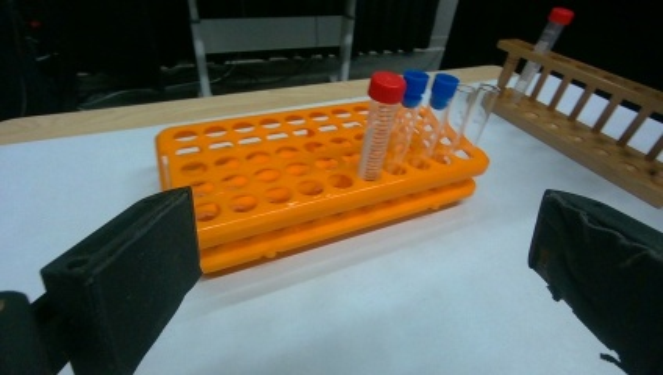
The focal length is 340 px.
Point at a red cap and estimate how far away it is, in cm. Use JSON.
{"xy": [388, 82], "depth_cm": 19.4}
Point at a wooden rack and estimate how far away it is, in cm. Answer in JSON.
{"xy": [629, 167], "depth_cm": 35.1}
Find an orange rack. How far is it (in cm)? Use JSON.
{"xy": [268, 164], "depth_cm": 24.3}
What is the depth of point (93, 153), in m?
0.313
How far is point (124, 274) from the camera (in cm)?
6.2
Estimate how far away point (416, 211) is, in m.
0.269
